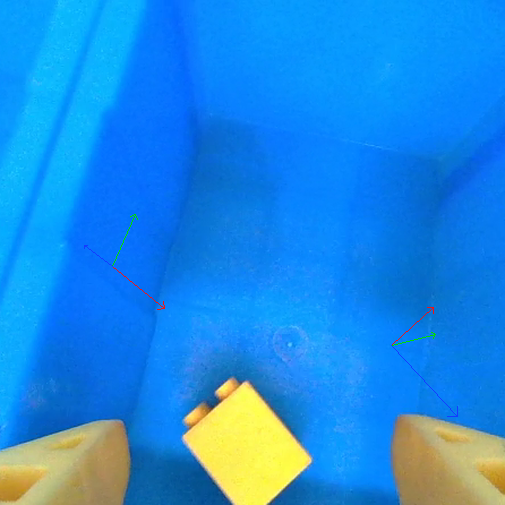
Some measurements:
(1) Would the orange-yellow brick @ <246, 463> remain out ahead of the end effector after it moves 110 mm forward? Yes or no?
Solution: No.
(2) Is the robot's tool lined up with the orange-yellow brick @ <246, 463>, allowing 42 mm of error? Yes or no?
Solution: No.
